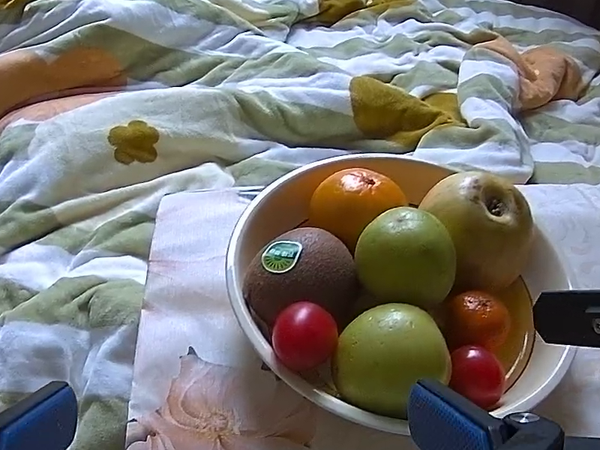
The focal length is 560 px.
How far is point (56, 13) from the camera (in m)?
0.793
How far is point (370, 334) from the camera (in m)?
0.234
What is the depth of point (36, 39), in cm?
79.2
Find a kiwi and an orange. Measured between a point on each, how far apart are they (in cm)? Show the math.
Kiwi: pixel (306, 262), depth ≈ 26.6 cm
Orange: pixel (472, 316), depth ≈ 26.1 cm
Gap in the image plane ≈ 8.8 cm
Depth gap = 26.6 - 26.1 = 0.5 cm
Straight-line distance = sqrt(gap in the image plane^2 + depth gap^2) = sqrt(8.8^2 + 0.5^2) = 8.8 cm
